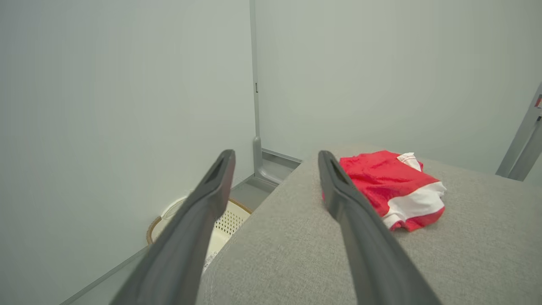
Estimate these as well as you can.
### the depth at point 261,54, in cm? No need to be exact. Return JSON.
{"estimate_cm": 93}

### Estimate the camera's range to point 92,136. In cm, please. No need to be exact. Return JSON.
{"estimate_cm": 42}

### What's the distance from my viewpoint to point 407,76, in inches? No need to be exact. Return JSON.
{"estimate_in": 26}

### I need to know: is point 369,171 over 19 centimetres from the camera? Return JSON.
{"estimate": true}

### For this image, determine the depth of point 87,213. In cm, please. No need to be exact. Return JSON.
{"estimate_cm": 45}

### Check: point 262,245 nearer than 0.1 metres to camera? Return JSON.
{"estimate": false}

